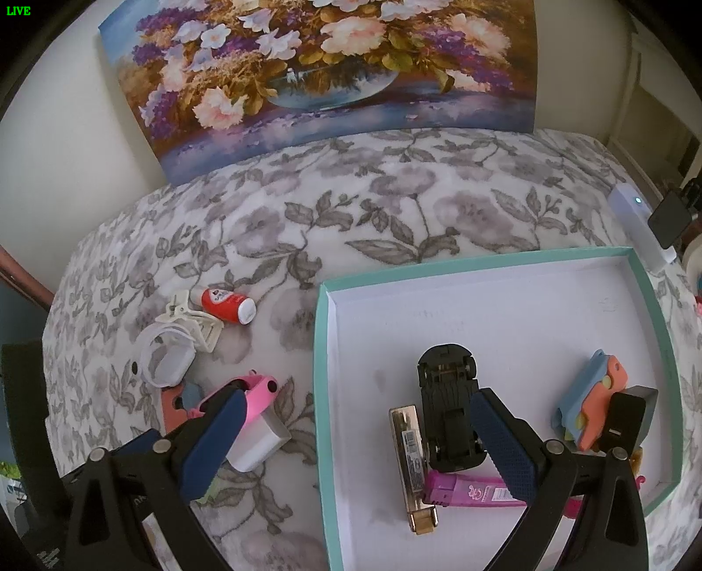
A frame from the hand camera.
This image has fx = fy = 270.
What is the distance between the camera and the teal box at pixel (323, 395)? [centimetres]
15.7 cm
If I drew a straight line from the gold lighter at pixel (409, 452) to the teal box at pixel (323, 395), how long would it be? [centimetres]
6.1 cm
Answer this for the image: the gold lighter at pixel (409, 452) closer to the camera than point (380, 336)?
Yes
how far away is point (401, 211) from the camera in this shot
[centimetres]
23.8 cm
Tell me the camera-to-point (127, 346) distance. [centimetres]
23.6 cm
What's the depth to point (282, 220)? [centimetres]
26.0 cm
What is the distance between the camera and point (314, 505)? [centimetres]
14.9 cm
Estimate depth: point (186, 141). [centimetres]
29.9 cm
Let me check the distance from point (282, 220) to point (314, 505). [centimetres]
25.7 cm
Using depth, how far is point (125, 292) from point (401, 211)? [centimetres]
37.7 cm
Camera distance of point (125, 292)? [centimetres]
27.8 cm
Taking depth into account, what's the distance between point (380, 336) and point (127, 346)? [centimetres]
29.5 cm
